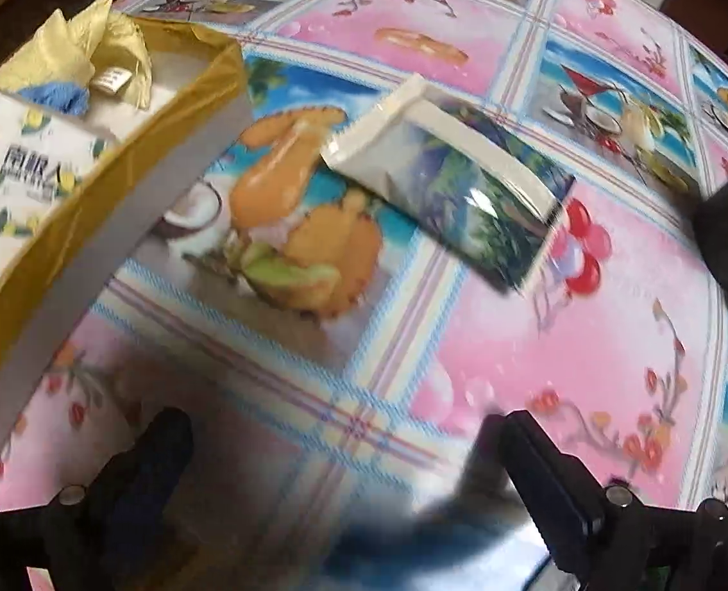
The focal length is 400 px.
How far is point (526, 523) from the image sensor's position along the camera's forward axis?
10.4 centimetres

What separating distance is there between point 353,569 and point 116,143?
149mm

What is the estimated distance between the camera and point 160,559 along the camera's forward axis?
0.302 ft

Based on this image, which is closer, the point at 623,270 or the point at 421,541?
the point at 421,541

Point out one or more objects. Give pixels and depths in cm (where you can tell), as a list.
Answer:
- lemon-print tissue pack [11, 176]
- landscape-print wipes packet [453, 189]: 13.2 cm

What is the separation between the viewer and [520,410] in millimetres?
118

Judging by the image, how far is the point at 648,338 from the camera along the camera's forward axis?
0.130 m

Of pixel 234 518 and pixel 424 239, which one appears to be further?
pixel 424 239

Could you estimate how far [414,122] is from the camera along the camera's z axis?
140 mm

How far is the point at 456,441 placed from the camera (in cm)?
11.4

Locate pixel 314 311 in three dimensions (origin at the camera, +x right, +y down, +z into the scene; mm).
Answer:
(-16, 5, 127)

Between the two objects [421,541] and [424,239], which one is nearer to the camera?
[421,541]

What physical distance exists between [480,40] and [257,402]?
0.754 feet

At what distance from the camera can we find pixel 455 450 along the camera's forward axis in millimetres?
112

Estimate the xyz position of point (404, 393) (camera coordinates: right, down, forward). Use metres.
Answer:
(0.013, 0.030, 0.118)

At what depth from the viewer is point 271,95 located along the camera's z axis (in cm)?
16.6

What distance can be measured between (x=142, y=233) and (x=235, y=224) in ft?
0.120

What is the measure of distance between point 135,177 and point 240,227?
4.3 cm
